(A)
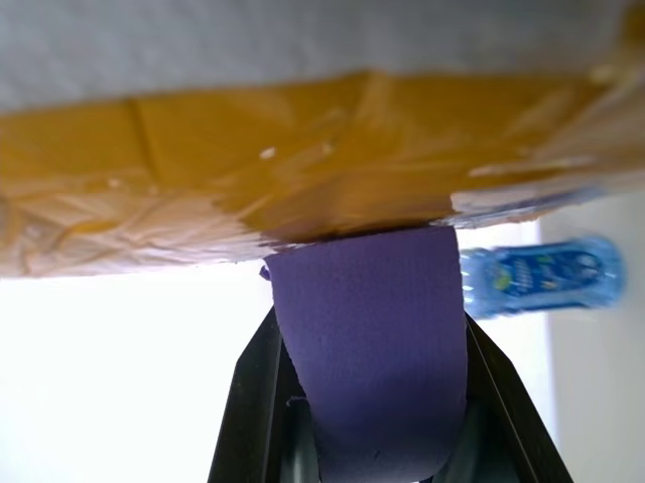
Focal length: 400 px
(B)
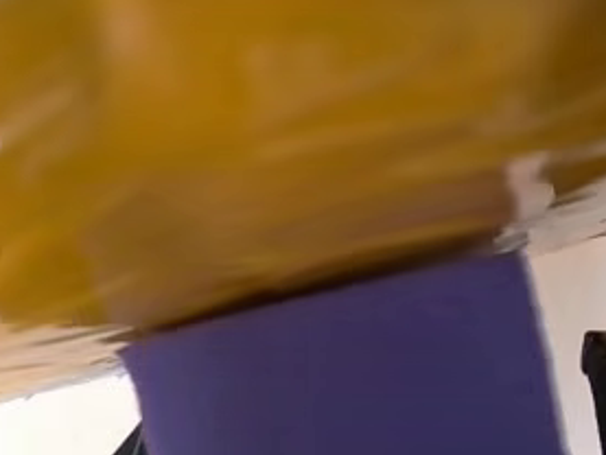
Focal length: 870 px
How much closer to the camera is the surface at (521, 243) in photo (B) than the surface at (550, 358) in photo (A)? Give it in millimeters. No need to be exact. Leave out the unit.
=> 415
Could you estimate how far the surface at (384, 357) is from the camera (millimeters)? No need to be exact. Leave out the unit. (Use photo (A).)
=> 60
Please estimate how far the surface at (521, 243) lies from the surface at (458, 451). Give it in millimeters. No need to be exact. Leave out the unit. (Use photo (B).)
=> 19
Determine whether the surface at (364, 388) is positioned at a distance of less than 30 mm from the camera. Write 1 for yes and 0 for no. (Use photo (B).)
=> 0
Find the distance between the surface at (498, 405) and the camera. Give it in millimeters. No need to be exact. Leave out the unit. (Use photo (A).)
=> 61
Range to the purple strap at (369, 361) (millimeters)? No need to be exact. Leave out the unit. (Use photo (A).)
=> 60
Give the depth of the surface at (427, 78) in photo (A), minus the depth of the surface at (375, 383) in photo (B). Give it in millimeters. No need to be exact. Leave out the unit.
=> -25
